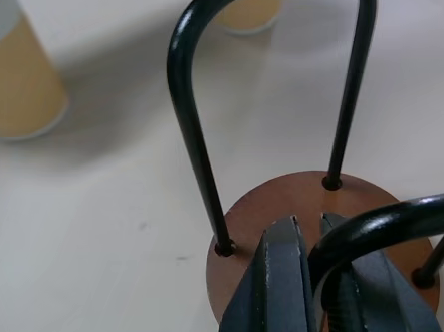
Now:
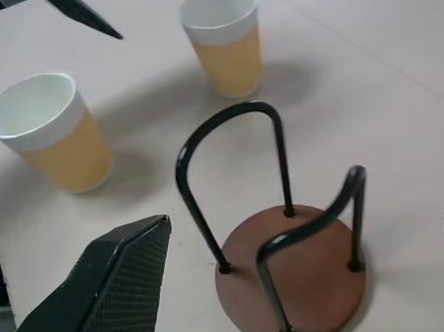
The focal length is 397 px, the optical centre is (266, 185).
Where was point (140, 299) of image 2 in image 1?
on the gripper
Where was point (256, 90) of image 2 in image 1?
[271, 27]
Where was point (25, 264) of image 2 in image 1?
out of view
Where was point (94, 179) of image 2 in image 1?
[39, 122]
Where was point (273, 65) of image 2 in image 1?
[295, 1]
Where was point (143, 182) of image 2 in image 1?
[105, 133]
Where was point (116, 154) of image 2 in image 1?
[75, 94]
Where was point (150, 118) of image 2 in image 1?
[126, 52]
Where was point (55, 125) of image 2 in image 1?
out of view
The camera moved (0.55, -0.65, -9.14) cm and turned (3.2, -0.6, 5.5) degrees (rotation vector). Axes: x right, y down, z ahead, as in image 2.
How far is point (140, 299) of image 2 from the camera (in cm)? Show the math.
Same point in image 1: it moves with the camera, so can't triangulate
Depth ≈ 8.0 cm
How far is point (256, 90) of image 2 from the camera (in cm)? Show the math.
Same point in image 1: (271, 27)
Lens distortion: small
Corrected for the turn = (271, 27) rotated by (-3.2, 0.6, -5.5) degrees = (261, 52)
Disparity in y = 52 − 90 = -38 px
Pixels from centre = 52 − 185 = -133 px
Depth = (focal length × move down − pixels from centre × move ahead) ÷ disparity = (397 × (-0.65) − (-133) × (-9.14)) ÷ (-38) = (-258.05 − 1215.62) ÷ (-38) = -1473.67 ÷ (-38) = 38.8 cm
